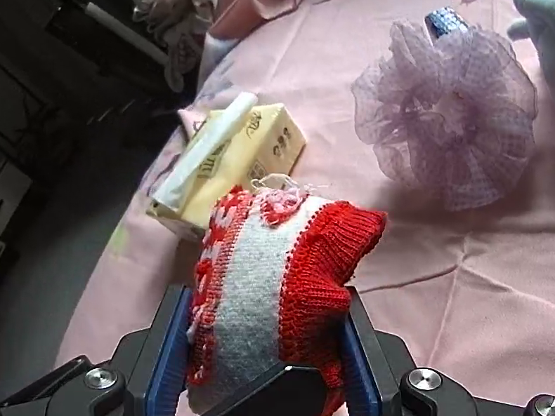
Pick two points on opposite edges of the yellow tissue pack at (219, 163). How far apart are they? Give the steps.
Real span ≈ 14.4 cm
Opposite edges: (148, 212), (290, 115)
Span in pixels = √((290 − 148)² + (212 − 115)²) = 172 px
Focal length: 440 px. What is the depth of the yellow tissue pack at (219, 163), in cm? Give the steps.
Distance = focal length × real span / span in pixels = 440 × 14.4 / 172 = 36.8 cm
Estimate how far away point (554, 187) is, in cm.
21.1
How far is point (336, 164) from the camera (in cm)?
34.0
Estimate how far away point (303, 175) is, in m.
0.357
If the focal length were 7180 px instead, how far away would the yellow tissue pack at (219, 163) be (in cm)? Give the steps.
Distance = focal length × real span / span in pixels = 7180 × 14.4 / 172 = 601.1 cm
